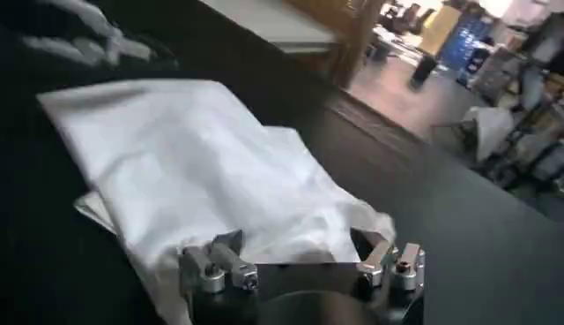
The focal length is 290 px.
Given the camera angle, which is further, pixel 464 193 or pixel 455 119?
pixel 455 119

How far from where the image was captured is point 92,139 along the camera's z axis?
0.848 ft

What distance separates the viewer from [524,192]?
101.04 inches

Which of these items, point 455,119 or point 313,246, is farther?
point 455,119

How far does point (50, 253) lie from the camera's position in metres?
0.19

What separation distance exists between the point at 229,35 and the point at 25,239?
1.898 ft

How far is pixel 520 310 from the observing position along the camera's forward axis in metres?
0.29

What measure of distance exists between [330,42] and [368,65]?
11.868 ft

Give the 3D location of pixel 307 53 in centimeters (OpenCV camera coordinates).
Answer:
(7.9, -38.8, 99.3)

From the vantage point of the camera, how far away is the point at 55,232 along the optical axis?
20.4 centimetres

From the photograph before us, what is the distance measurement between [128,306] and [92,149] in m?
0.14

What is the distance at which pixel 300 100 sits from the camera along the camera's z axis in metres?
0.51

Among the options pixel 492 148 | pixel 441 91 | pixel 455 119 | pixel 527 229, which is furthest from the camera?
pixel 441 91

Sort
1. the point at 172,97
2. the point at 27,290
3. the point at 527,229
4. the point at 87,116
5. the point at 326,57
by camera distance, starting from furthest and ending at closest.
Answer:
the point at 326,57 > the point at 527,229 > the point at 172,97 > the point at 87,116 > the point at 27,290

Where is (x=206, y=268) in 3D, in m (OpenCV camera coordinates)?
(-0.035, 0.046, 0.130)

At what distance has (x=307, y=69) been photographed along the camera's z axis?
648 mm

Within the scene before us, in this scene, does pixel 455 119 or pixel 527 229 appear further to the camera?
pixel 455 119

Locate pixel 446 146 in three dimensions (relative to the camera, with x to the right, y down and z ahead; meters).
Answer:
(1.614, -0.196, 2.843)

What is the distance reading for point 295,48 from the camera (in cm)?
90.6

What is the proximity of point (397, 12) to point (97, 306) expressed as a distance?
6510 millimetres

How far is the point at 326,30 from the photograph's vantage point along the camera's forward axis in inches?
43.51

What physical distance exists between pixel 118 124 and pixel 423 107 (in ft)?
12.80

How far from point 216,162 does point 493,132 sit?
3.24 meters
